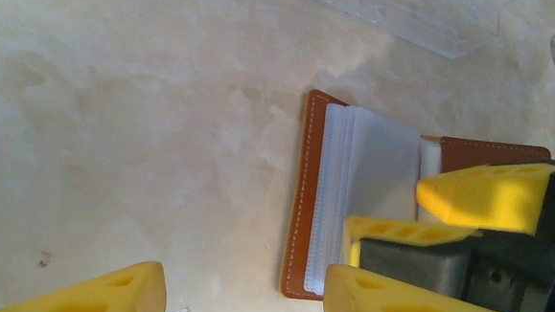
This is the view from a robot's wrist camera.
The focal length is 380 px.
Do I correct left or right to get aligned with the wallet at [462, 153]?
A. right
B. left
A.

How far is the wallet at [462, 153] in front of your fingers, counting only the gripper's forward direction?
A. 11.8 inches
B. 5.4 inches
B.

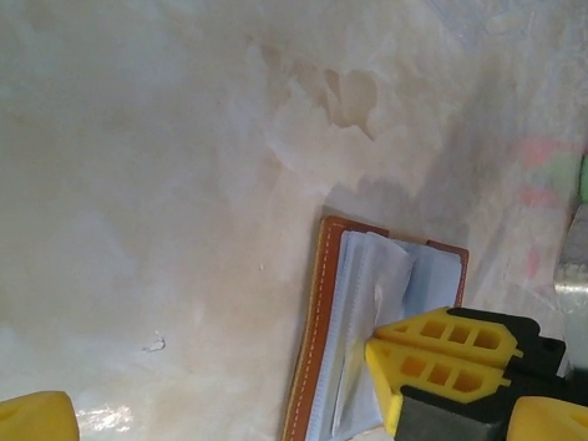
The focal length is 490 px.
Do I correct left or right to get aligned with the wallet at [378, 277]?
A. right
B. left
A.

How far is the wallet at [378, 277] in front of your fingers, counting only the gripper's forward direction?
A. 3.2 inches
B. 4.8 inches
B.

